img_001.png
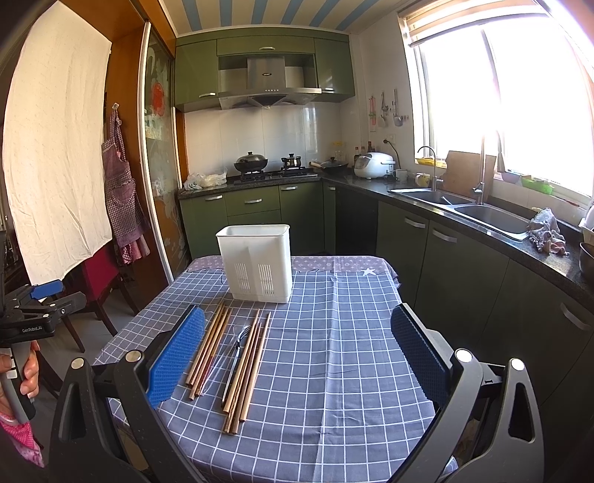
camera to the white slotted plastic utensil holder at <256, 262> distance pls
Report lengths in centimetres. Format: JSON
{"answer_cm": 44.7}
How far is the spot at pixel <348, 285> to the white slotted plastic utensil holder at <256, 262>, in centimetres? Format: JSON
{"answer_cm": 22.6}
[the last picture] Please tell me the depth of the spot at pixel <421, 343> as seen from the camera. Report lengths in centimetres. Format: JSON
{"answer_cm": 7.5}
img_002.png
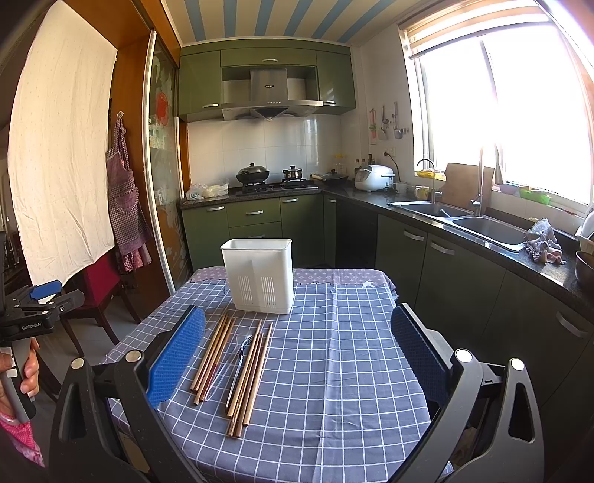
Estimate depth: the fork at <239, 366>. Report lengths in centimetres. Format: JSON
{"answer_cm": 34.2}
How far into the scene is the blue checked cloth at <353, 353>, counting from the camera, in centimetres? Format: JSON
{"answer_cm": 36.7}
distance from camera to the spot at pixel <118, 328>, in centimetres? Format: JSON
{"answer_cm": 136.1}
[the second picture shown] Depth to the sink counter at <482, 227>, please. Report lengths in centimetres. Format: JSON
{"answer_cm": 85.4}
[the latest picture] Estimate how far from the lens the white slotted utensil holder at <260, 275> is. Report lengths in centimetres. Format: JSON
{"answer_cm": 46.5}
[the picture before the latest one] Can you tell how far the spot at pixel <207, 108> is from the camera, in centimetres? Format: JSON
{"answer_cm": 195.2}
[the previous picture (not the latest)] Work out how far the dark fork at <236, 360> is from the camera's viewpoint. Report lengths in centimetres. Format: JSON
{"answer_cm": 33.1}
